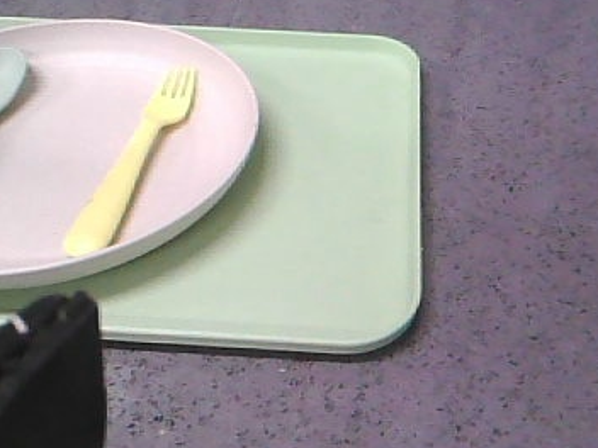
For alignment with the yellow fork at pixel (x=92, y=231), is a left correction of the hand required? Yes
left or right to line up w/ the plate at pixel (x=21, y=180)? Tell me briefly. Left, judging by the image.
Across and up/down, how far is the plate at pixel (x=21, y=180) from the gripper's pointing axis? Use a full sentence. It's 18.0 centimeters left and 11.8 centimeters down in the gripper's frame.
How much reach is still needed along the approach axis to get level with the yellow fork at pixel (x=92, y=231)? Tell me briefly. 27.1 centimeters or so.
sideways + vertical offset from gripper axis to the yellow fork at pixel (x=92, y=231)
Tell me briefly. Move the gripper 13.1 centimeters left and 12.7 centimeters down.
